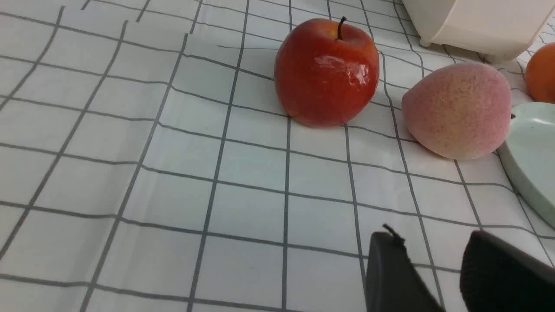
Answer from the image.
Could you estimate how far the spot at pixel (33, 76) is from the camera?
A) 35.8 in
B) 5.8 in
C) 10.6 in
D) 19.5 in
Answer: C)
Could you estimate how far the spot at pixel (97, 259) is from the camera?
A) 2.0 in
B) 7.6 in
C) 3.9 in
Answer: B)
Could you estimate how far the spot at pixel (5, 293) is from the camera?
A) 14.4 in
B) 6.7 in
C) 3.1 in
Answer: B)
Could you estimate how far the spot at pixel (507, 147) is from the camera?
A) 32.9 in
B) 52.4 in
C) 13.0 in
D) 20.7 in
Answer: C)
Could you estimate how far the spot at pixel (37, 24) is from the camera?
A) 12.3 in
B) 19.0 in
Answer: A)
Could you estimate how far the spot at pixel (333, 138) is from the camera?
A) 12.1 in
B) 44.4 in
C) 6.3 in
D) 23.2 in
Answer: A)
